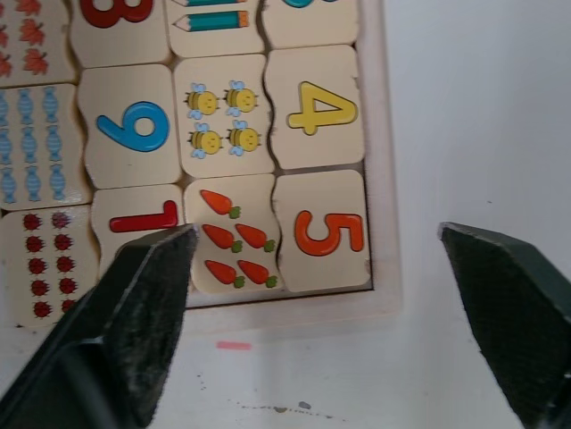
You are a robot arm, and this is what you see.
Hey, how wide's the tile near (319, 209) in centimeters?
2.7 centimetres
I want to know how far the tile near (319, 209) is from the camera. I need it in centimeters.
10.8 centimetres
